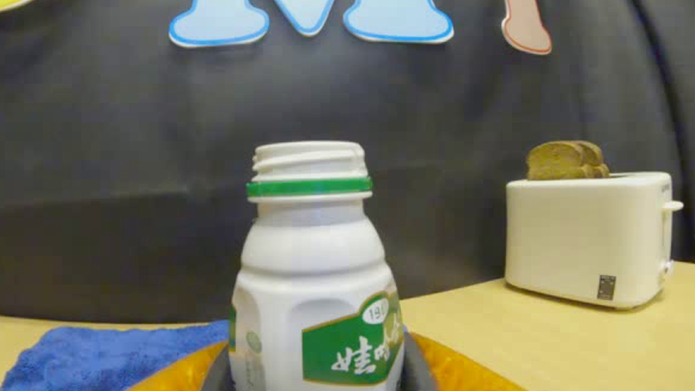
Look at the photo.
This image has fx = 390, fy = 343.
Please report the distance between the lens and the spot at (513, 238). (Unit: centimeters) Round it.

Close to 55cm.

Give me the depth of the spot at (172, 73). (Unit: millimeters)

Estimated at 406mm.

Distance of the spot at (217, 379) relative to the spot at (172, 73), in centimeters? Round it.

Somewhere around 41cm.

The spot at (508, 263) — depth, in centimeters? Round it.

Approximately 56cm.

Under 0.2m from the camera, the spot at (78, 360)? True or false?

false

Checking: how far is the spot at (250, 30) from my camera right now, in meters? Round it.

Looks like 0.43m.

